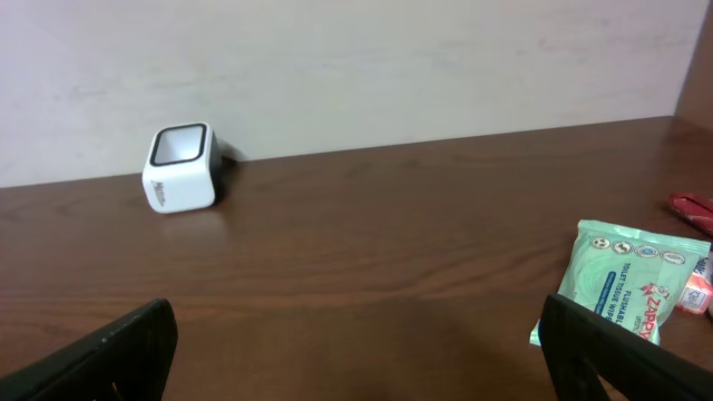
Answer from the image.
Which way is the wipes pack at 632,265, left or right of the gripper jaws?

Right

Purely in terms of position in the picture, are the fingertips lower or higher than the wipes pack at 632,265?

Lower

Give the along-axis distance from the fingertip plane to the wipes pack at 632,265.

0.144 m

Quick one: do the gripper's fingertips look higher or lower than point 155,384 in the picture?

Higher

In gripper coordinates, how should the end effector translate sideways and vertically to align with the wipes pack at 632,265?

0.200 m right; 0.080 m down

